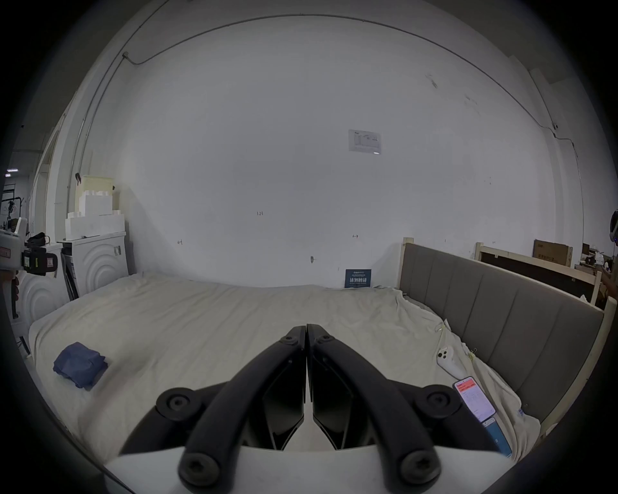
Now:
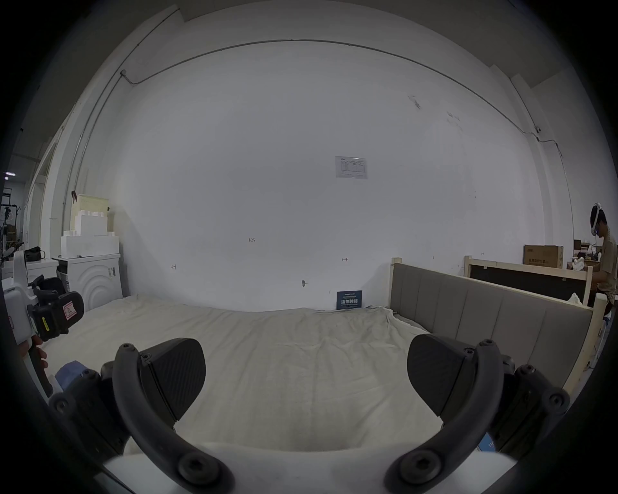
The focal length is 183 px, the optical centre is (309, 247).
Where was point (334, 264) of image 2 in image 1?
[344, 240]
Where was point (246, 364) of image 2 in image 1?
[250, 341]
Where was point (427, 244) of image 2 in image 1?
[440, 226]
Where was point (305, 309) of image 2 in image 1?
[313, 286]
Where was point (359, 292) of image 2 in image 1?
[368, 271]
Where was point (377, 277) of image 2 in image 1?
[388, 257]
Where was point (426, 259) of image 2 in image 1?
[438, 241]
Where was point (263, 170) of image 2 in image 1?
[272, 142]
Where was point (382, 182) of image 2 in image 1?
[397, 158]
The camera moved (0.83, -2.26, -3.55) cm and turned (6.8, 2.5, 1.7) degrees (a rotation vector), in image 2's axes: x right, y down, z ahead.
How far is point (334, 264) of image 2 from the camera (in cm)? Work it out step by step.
In image 1: (344, 240)
Lens distortion: small
Without the rotation = (344, 240) rotated by (-6.8, -2.5, -1.7) degrees = (336, 261)
Disparity in y = 261 - 264 = -3 px, too small to triangulate
Depth ≈ 119.1 cm
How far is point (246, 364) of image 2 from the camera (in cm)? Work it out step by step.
In image 1: (250, 341)
Lens distortion: too large to triangulate
Depth ≈ 54.6 cm
